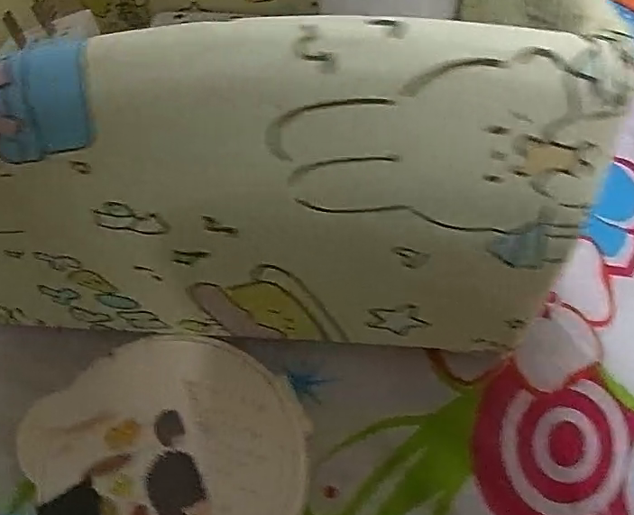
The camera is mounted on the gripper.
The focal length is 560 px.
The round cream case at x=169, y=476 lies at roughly 5 in from the camera.
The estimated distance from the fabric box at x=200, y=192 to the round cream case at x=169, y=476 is 3 in.
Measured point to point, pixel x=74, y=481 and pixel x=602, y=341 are 6 in apart.
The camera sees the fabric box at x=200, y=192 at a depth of 4 in.
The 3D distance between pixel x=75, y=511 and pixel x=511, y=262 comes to 5 in.
